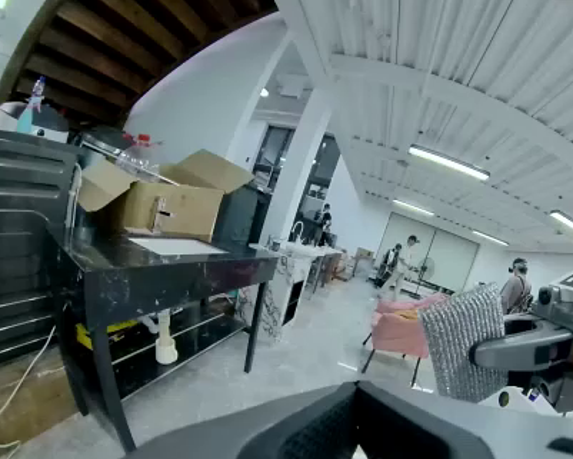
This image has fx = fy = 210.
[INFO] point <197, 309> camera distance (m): 1.384
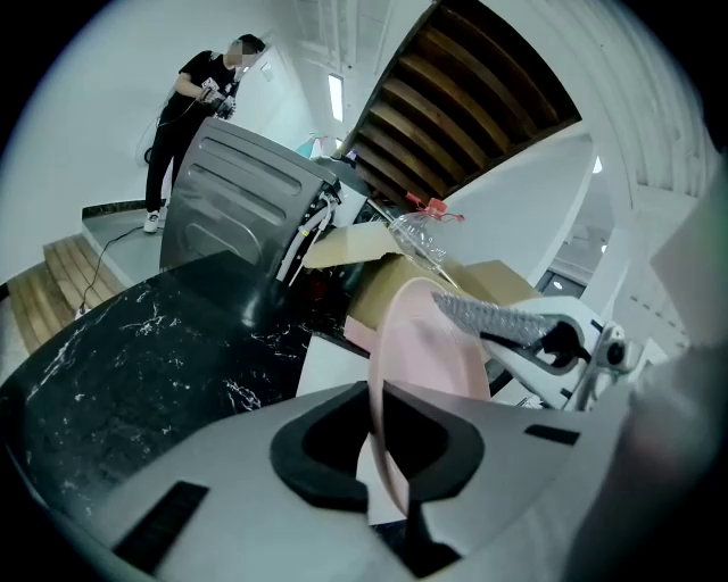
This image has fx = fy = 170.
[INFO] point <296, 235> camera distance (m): 0.476
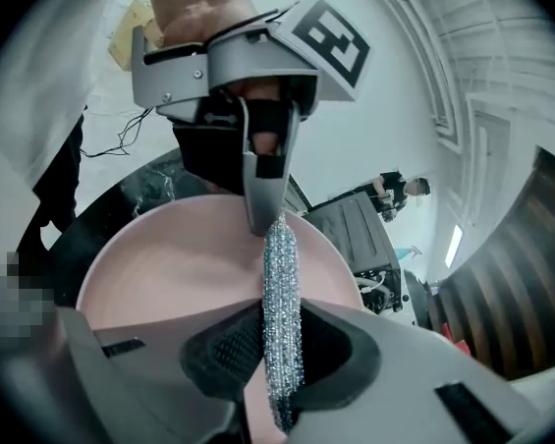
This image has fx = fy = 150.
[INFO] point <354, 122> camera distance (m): 1.457
